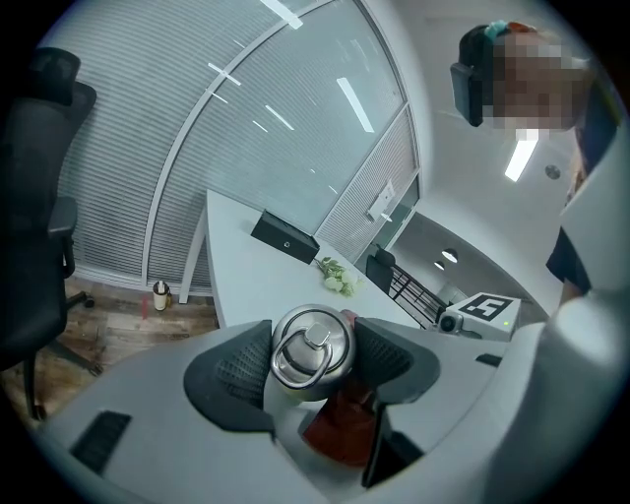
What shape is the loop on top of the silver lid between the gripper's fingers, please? A rounded ring
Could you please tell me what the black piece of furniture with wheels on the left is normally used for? It is normally used for sitting on, such as at a desk.
Calculate the distance from the point at (x=318, y=213) to the spot @ (x=311, y=346). Reply in plain English. The spot @ (x=311, y=346) lies at a distance from the point at (x=318, y=213) of about 116.0 cm.
Is the point at (x=419, y=242) more distant from the camera than 600 cm? no
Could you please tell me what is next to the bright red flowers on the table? The flowers are white, not red; a black box is beside them.
Guess how far the spot @ (x=311, y=346) is from the lens. Reply in plain English. Along the camera's viewing axis, the spot @ (x=311, y=346) is 7.1 cm out.
Estimate the distance between the camera and the point at (x=318, y=213). Reply in plain English. In camera coordinates, the point at (x=318, y=213) has a depth of 117.9 cm.
